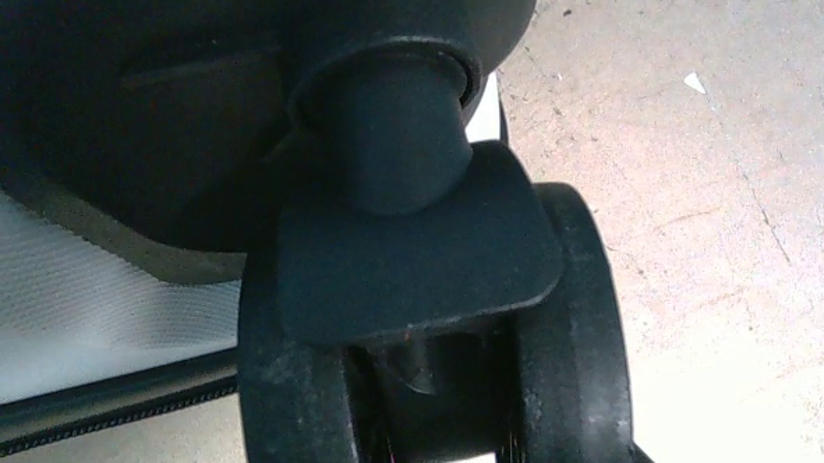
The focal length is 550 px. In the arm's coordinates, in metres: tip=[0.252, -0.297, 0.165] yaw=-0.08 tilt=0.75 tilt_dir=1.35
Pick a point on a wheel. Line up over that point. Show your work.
Wheel: pixel (565, 456)
Going straight down, the gripper lands at: (452, 438)
Error right in the image ~ 0.007 m
Error up in the image ~ 0.001 m
Image right, in the arm's axes = (cos(yaw), sin(yaw)) = (cos(-0.08), sin(-0.08)) = (0.997, -0.080)
Image up, in the arm's axes = (-sin(yaw), cos(yaw)) = (0.080, 0.997)
Move = error right * image right + error up * image up = 0.007 * (0.997, -0.080) + 0.001 * (0.080, 0.997) = (0.007, 0.000) m
Target = tip + move = (0.252, -0.297) + (0.007, 0.000) = (0.259, -0.297) m
Distance to move = sqrt(0.007**2 + 0.000**2) = 0.007 m
Already lined up (within 0.02 m)? 0.007 < 0.02, so yes
